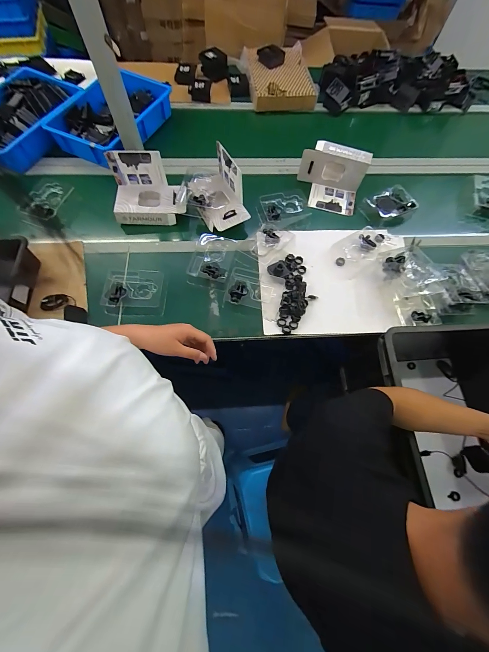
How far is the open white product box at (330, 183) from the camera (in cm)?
93.1
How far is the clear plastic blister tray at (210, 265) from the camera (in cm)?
82.8
